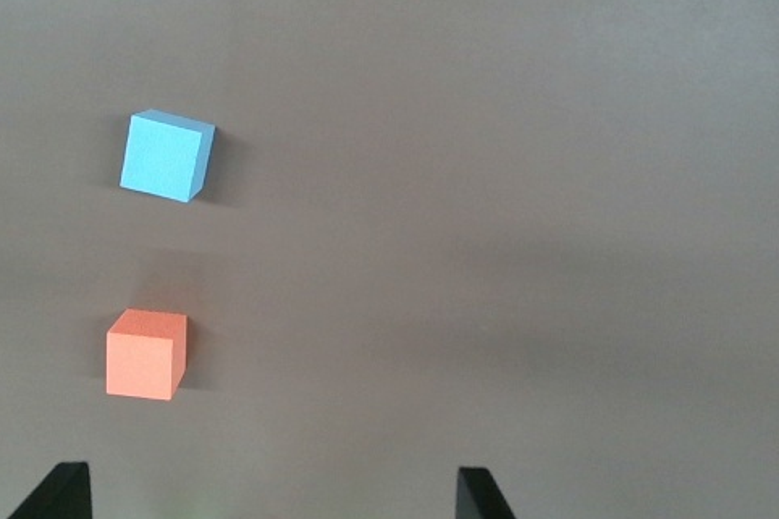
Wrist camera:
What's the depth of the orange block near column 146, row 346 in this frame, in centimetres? The camera is 56.7 cm from the orange block near column 146, row 346.
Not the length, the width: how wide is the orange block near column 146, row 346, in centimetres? It measures about 7.0 cm.
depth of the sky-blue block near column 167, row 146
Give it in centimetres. About 50.9 cm from the camera.
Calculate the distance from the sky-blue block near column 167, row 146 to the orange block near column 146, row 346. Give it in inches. Around 7.3 in.
